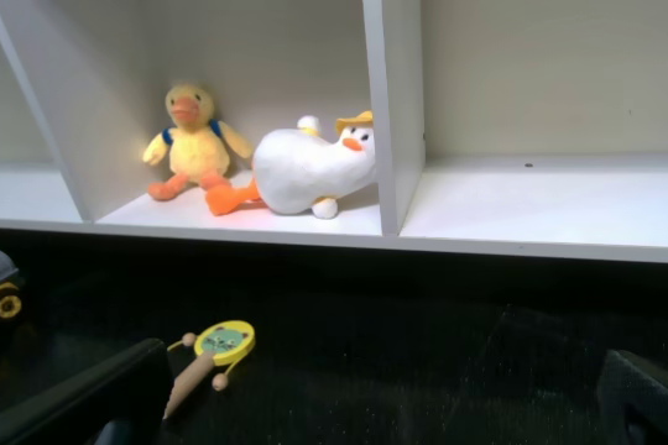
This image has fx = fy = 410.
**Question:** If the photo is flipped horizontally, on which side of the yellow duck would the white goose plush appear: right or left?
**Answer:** Left

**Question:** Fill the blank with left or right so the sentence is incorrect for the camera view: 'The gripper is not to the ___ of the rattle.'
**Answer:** Right

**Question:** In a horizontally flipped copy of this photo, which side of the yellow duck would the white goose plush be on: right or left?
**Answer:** Left

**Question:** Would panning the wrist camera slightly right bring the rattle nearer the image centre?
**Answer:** No

